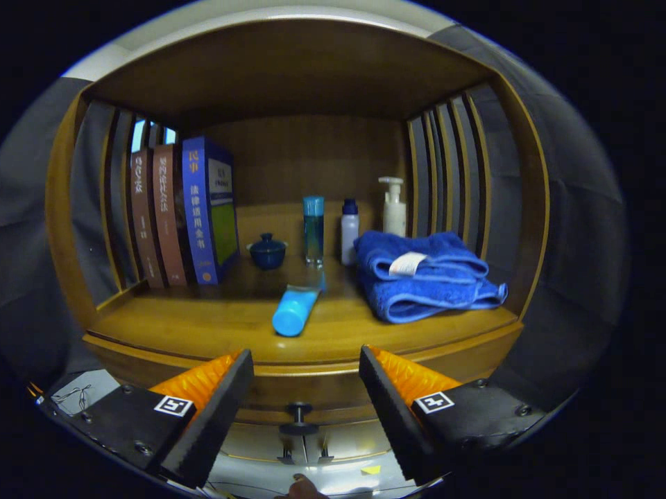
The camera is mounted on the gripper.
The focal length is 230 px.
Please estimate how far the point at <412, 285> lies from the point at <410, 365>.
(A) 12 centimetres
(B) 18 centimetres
A
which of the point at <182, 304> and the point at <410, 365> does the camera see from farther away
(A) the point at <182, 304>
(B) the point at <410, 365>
A
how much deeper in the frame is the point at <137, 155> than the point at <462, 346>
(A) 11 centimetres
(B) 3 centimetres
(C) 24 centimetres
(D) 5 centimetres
D
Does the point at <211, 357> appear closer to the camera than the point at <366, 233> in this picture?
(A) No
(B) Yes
B
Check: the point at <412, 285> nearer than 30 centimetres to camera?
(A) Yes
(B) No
A
